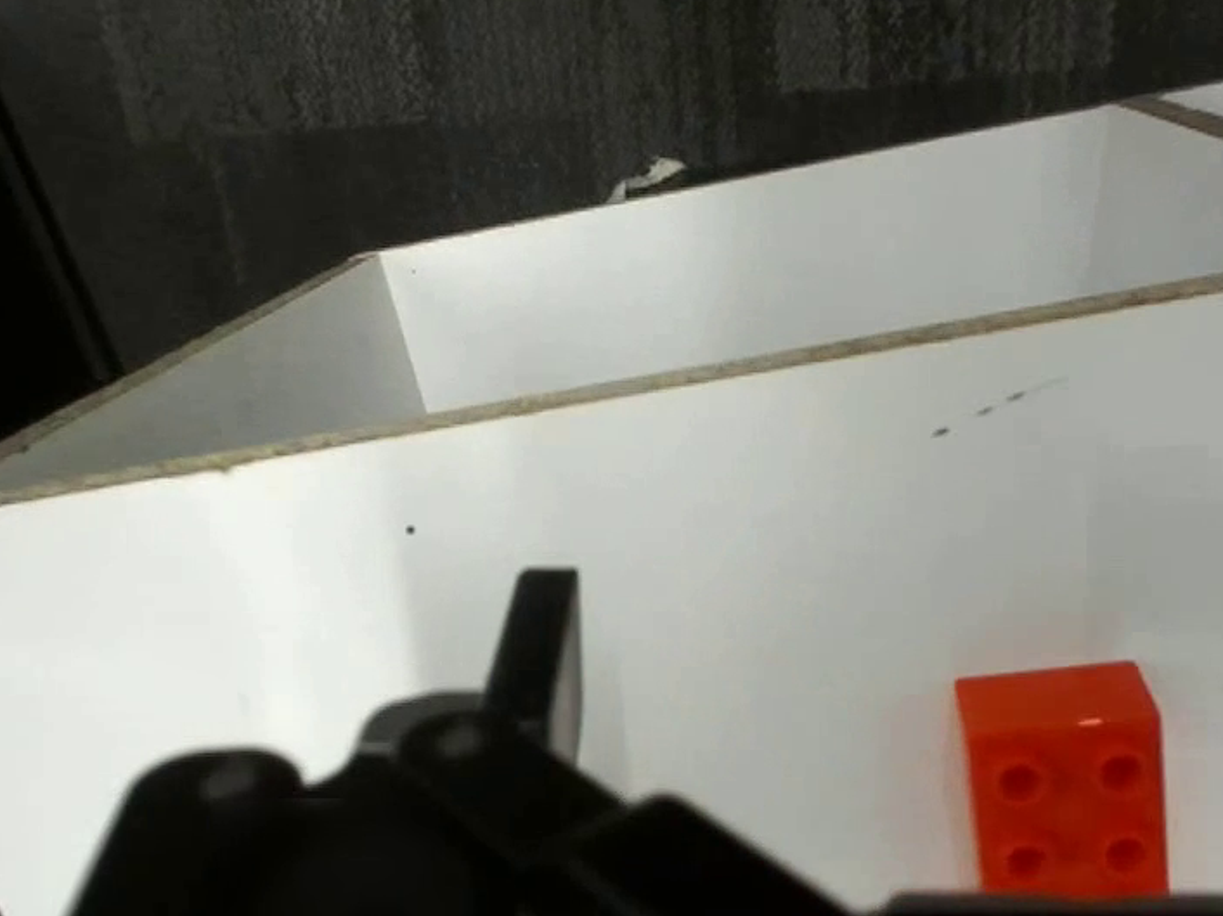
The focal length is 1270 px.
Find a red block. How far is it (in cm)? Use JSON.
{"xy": [1067, 778], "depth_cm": 21.5}
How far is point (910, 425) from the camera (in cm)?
21.5
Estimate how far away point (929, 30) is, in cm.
107.3
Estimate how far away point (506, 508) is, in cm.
22.7
